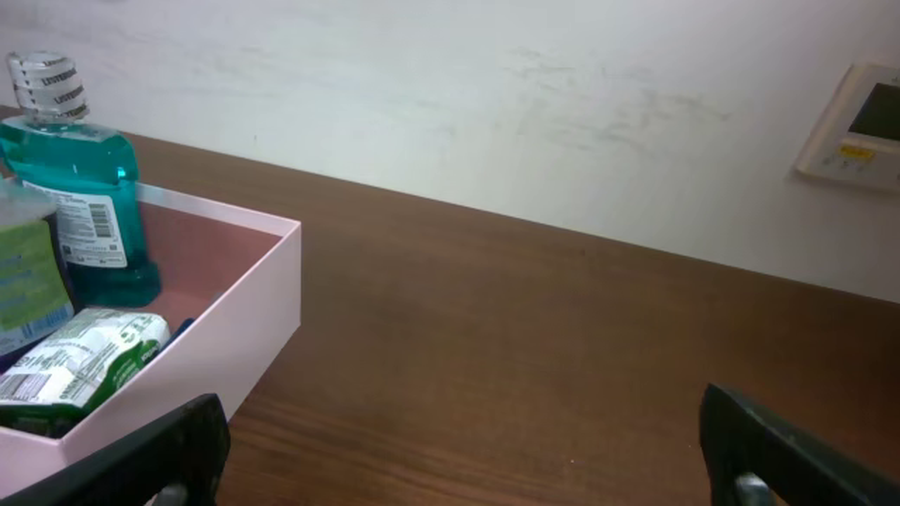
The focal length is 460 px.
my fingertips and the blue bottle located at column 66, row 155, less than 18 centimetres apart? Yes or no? No
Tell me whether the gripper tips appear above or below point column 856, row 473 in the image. Above
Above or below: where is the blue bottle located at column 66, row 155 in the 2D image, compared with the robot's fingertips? Above
